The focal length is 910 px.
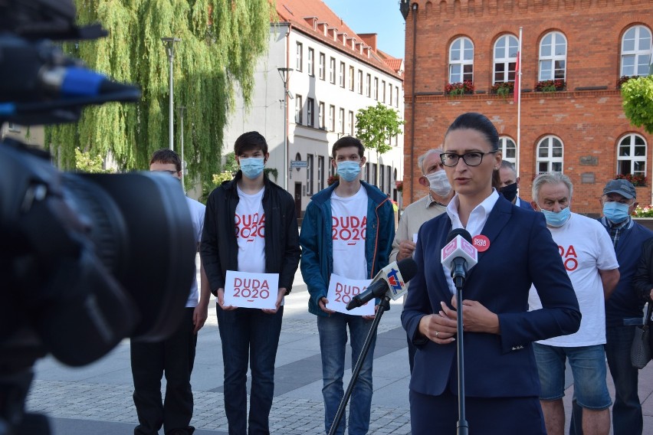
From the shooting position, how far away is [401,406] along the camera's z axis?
788cm

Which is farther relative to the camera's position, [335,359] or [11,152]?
[335,359]

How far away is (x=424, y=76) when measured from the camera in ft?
144

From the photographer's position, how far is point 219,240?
6754 mm

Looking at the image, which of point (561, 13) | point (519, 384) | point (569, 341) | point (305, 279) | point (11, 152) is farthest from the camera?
point (561, 13)

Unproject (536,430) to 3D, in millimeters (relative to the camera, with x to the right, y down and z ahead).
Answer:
(805, 820, 3486)

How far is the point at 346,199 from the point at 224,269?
107 centimetres

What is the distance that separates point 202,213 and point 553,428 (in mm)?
3066

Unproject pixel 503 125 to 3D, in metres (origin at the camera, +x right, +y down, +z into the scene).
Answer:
(8.31, -4.34, 42.66)

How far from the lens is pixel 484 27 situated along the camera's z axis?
43062 millimetres

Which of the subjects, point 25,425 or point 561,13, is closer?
point 25,425

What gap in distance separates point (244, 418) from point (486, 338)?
11.2 feet

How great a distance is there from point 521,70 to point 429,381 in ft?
133

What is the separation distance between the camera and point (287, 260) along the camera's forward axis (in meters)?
6.85

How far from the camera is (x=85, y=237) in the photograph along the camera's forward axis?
4.52 ft

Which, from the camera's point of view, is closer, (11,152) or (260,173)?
(11,152)

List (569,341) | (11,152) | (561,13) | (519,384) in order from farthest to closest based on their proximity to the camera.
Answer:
(561,13) → (569,341) → (519,384) → (11,152)

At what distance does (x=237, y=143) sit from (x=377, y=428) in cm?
248

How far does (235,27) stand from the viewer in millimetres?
32125

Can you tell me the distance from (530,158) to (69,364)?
42.0 m

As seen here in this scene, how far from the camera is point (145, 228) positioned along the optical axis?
161 centimetres

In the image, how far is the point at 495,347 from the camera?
3.50 meters

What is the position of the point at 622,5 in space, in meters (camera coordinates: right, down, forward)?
(13.39, -9.58, 41.00)
